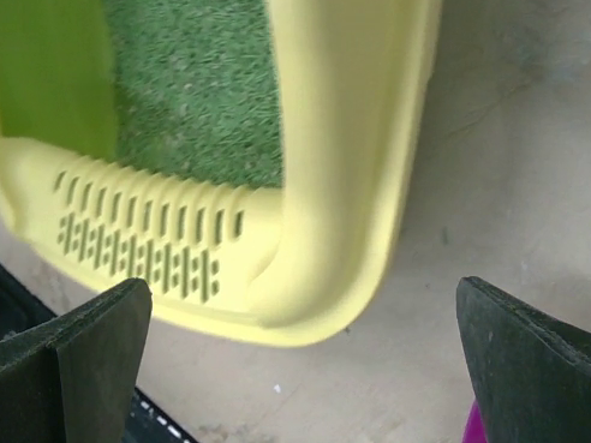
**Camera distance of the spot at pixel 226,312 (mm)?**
250 mm.

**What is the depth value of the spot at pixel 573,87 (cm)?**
23.6 cm.

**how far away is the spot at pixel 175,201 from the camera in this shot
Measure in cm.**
26.5 cm.

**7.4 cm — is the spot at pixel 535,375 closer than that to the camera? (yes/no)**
No.

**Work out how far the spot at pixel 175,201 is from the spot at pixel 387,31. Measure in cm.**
13.6 cm.

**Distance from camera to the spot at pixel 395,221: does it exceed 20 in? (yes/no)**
No.

